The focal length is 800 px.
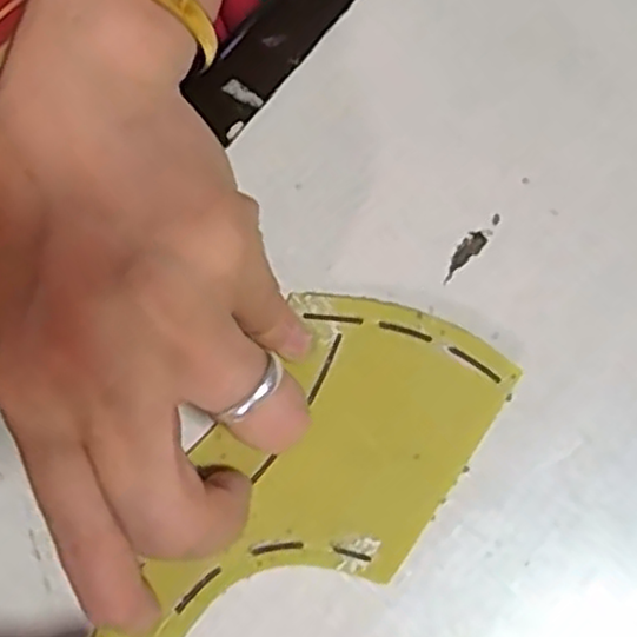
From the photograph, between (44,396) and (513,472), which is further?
(513,472)

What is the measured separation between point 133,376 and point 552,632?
0.144 meters

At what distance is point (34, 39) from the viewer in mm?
189

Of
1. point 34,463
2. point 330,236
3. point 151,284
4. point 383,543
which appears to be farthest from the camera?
point 330,236

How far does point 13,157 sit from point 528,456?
0.554ft

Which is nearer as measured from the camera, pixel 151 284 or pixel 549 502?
pixel 151 284

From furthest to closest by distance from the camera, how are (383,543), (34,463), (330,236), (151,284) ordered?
(330,236)
(383,543)
(34,463)
(151,284)

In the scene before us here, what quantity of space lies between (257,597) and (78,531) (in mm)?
60

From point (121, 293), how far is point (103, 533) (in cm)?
6.8

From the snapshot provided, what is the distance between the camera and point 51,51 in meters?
0.190

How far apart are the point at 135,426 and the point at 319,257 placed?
0.098 meters

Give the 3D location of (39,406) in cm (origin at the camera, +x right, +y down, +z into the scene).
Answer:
(-6.6, 2.1, 19.0)

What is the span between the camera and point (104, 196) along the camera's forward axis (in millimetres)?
182

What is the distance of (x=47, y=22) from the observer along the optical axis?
18.9cm

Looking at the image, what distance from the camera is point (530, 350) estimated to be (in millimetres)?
251

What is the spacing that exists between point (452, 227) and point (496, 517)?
92 mm

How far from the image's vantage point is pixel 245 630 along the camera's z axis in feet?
0.771

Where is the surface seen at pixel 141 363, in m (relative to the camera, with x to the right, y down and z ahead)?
(-0.040, 0.010, 0.181)

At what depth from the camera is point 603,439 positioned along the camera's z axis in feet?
0.808

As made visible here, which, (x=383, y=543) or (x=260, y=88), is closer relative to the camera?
(x=383, y=543)

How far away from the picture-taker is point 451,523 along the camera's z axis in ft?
0.798

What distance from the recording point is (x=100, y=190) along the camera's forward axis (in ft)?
0.601

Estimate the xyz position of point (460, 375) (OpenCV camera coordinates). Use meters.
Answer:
(0.044, 0.017, 0.248)
